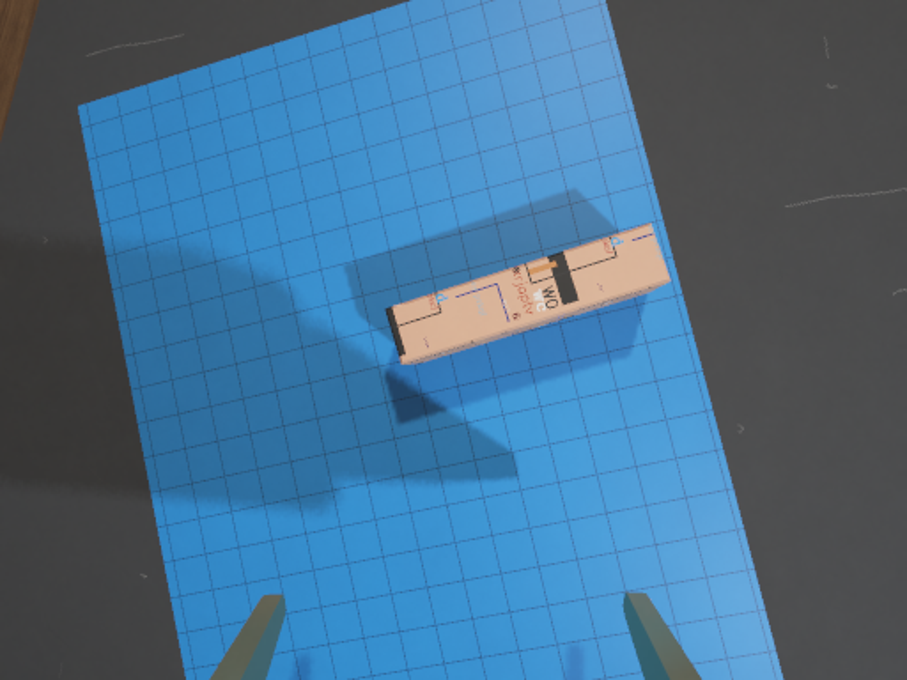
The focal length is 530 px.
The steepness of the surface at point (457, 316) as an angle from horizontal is 0 degrees.
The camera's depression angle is 82 degrees.
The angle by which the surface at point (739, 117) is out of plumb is 90 degrees.
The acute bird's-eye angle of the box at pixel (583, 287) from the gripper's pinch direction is 17 degrees.
